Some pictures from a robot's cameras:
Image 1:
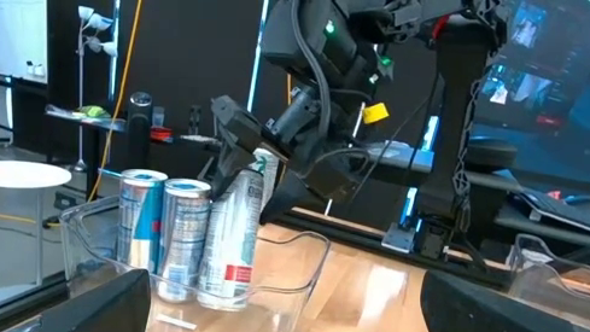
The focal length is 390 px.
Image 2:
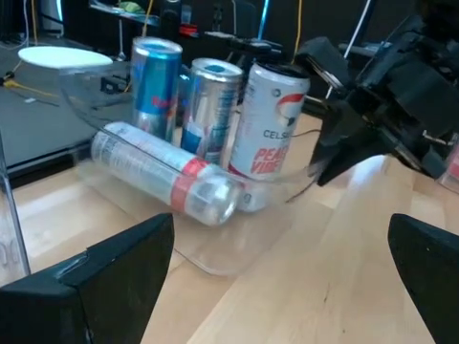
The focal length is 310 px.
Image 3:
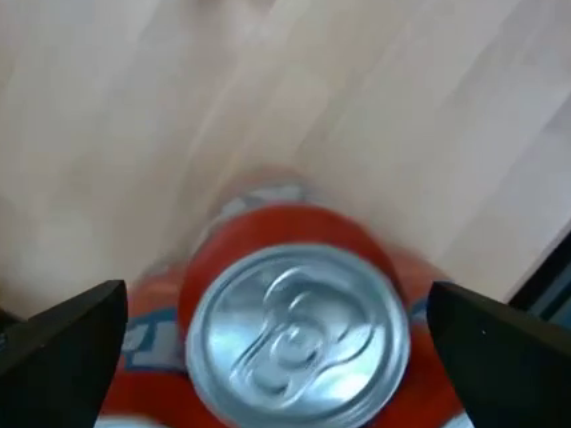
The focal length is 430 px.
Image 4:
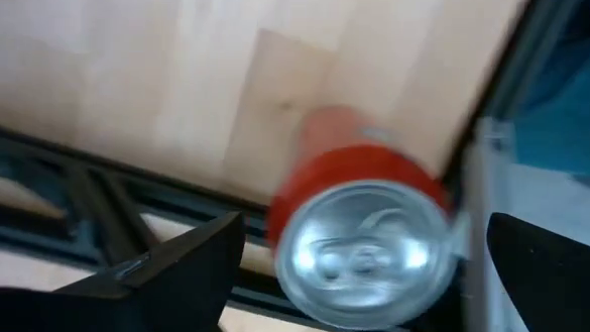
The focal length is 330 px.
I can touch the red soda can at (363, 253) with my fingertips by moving 0.1 inches right, 0.5 inches down and 0.1 inches forward.
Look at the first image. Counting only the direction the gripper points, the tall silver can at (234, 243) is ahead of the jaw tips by 10.1 inches.
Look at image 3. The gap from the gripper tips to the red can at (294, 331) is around 0.5 inches.
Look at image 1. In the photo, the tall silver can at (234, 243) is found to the left of the gripper.
